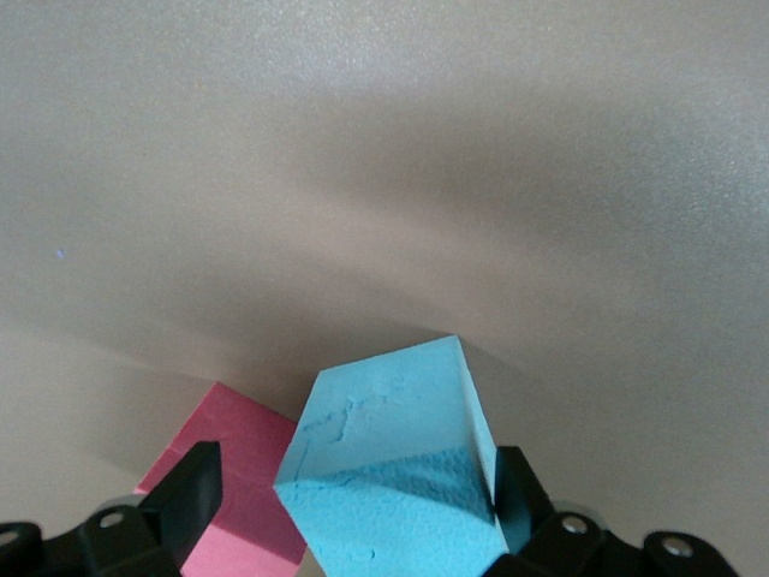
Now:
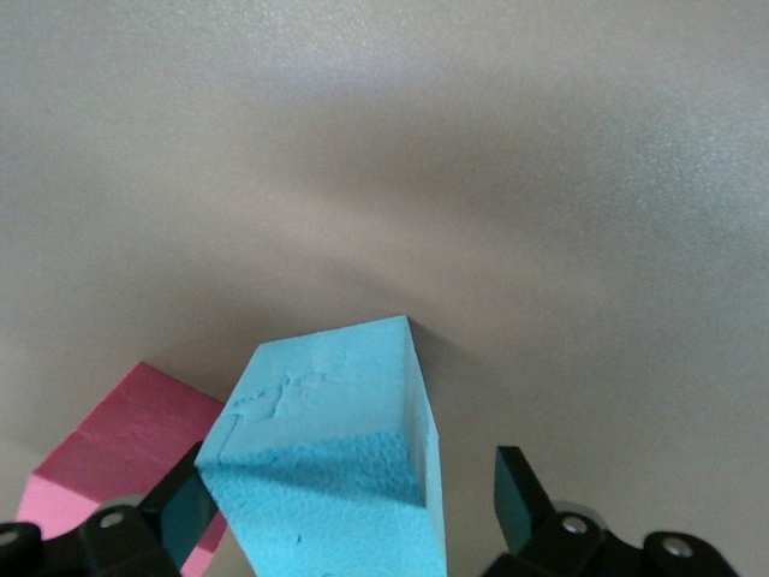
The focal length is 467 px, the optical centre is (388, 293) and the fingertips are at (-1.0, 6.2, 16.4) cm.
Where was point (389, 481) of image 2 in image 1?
[456, 496]
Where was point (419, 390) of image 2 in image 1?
[476, 407]
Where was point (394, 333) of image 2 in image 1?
[447, 354]
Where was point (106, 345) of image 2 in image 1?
[182, 365]
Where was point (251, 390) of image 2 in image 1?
[318, 414]
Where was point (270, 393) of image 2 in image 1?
[336, 417]
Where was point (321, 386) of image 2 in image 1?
[383, 408]
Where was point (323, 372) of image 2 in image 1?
[384, 394]
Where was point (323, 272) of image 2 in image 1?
[371, 290]
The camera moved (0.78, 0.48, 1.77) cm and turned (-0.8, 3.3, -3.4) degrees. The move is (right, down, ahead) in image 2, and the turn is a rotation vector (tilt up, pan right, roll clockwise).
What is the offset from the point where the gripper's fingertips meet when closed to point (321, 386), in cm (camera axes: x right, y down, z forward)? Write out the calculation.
In image 1: (383, 408)
Lens distortion: small
Without the rotation = (383, 408) rotated by (0.8, -3.3, 3.4) degrees = (350, 400)
Parallax in x = 350 - 321 = 29 px
Pixels from centre = 350 - 388 = -38 px
Depth = (focal length * move right - pixels from centre * move ahead) / parallax = (467 * 0.78 - (-38) * 1.77) / 29 = (364.26 - (-67.26)) / 29 = 431.52 / 29 = 14.9 cm
Right of the camera = (x - centre x) * depth / focal length = (321 - 388) * 14.9 / 467 = -2.1 cm
Down from the camera = (y - centre y) * depth / focal length = (386 - 293) * 14.9 / 467 = 3.0 cm
Offset = (right, down, depth) - fingertips = (-2.1, 3.0, 14.9) - (-1.0, 6.2, 16.4) = (-1.1, -3.2, -1.5) cm
Would closing now pinch that exact spot? no
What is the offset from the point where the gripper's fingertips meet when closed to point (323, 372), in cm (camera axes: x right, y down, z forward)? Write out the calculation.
In image 1: (384, 394)
Lens distortion: small
Without the rotation = (384, 394) rotated by (0.8, -3.3, 3.4) degrees = (351, 386)
Parallax in x = 351 - 323 = 28 px
Pixels from centre = 351 - 388 = -37 px
Depth = (focal length * move right - pixels from centre * move ahead) / parallax = (467 * 0.78 - (-37) * 1.77) / 28 = (364.26 - (-65.49)) / 28 = 429.75 / 28 = 15.3 cm
Right of the camera = (x - centre x) * depth / focal length = (323 - 388) * 15.3 / 467 = -2.1 cm
Down from the camera = (y - centre y) * depth / focal length = (372 - 293) * 15.3 / 467 = 2.6 cm
Offset = (right, down, depth) - fingertips = (-2.1, 2.6, 15.3) - (-1.0, 6.2, 16.4) = (-1.1, -3.6, -1.1) cm
Would closing now pinch that exact spot? no
